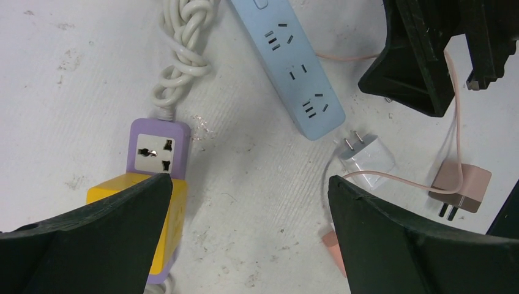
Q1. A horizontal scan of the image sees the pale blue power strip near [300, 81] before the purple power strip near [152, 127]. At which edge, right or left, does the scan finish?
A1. left

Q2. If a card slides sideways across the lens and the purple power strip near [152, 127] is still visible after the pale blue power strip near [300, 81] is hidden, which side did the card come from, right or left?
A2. right

